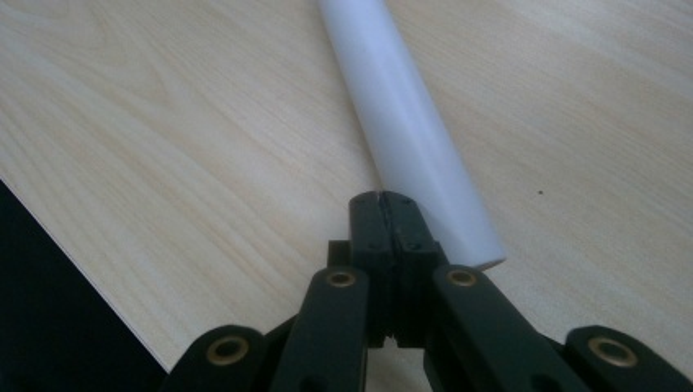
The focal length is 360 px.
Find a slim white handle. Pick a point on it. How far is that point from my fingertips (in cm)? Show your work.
Where the fingertips would meet: at (373, 216), depth ≈ 11.2 cm
Slim white handle: at (422, 172), depth ≈ 11.0 cm
Forward = object depth - fingertip depth = 11.0 - 11.2 = -0.2 cm
Right of the fingertips ≈ 1.5 cm
Down from the fingertips ≈ -1.4 cm
Straight-line distance = √(forward² + right² + down²) = √((-0.2)² + 1.5² + (-1.4)²) = 2.1 cm
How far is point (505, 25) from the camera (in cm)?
15.1
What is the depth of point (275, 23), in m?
0.156
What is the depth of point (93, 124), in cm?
14.2
